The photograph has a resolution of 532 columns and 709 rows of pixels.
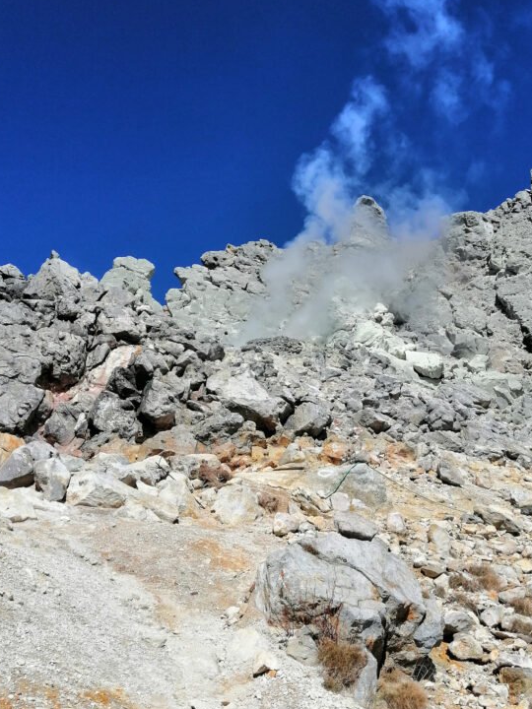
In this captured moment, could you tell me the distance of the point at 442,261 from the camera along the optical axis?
44.9 meters

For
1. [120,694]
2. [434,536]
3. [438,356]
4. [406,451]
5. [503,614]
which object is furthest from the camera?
[438,356]

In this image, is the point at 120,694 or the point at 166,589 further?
the point at 166,589

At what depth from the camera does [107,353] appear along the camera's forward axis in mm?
25159

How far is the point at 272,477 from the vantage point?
61.4ft

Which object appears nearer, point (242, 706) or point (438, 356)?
point (242, 706)

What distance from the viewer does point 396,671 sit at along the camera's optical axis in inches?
374

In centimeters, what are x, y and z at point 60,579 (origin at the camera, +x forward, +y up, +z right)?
(1034, -391, -355)

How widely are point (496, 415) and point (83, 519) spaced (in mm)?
22561

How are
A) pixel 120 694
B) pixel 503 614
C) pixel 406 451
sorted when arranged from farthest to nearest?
pixel 406 451 > pixel 503 614 > pixel 120 694

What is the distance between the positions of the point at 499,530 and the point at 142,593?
10.4 metres

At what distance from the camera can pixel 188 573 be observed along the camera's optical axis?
1190 cm

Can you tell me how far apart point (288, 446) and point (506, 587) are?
998 cm

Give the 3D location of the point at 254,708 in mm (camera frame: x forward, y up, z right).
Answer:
(7750, -4679, -135)

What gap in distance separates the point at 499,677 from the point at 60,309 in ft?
73.2

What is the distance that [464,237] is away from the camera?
44560mm

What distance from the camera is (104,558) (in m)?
12.0

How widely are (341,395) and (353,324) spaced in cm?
1539

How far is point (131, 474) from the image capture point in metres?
16.1

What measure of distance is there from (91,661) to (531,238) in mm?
42380

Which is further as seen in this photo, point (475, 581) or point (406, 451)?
point (406, 451)

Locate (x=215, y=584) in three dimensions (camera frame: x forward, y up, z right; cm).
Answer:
(1168, -459, -99)

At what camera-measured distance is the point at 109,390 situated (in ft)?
78.3
